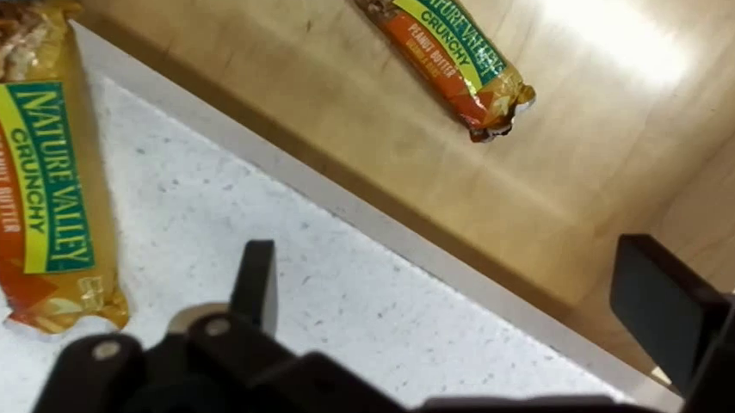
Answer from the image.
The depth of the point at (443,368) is 0.26 m.
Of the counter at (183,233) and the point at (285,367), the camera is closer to the point at (285,367).
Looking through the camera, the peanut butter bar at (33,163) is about 0.20 m away.
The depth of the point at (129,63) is 0.24 m.
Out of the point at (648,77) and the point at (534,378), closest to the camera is the point at (534,378).
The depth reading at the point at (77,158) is 0.20 m.
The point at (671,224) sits 0.38 m from the camera.
